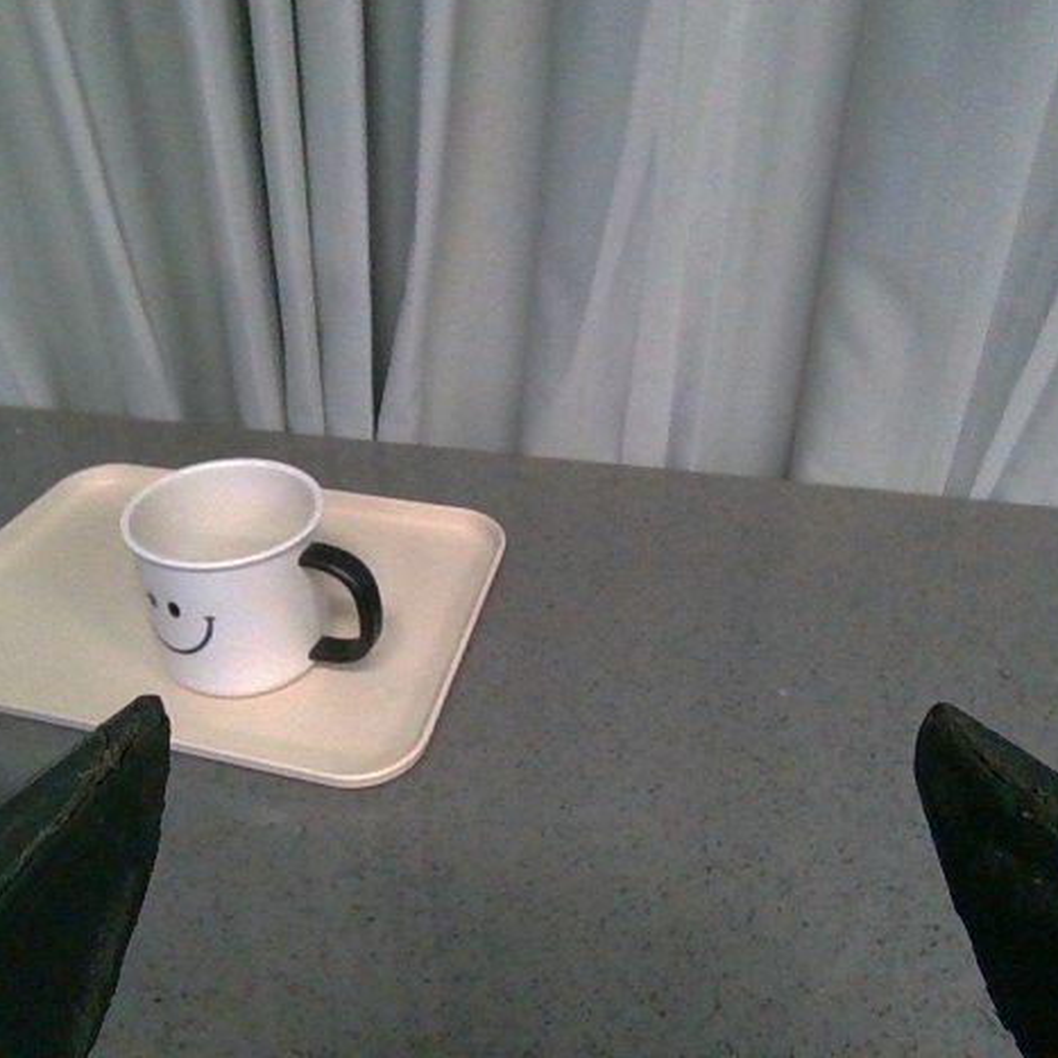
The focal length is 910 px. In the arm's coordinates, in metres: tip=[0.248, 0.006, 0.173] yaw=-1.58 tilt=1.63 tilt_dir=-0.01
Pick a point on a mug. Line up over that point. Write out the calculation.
Mug: pixel (225, 574)
Going straight down, the gripper lands: below the image
Gap right in the image: about -0.113 m
Gap up in the image: about 0.252 m
Image right, in the arm's axes = (cos(yaw), sin(yaw)) = (cos(-1.58), sin(-1.58)) = (-0.009, -1.000)
Image up, in the arm's axes = (-sin(yaw), cos(yaw)) = (1.000, -0.009)
Move = gap right * image right + gap up * image up = -0.113 * (-0.009, -1.000) + 0.252 * (1.000, -0.009) = (0.253, 0.111) m
New position = tip + move = (0.248, 0.006) + (0.253, 0.111) = (0.501, 0.117) m
Length of the move = sqrt(0.253^2 + 0.111^2) = 0.276 m
Lined up before moving (within 0.02 m)? 0.276 >= 0.02, so no
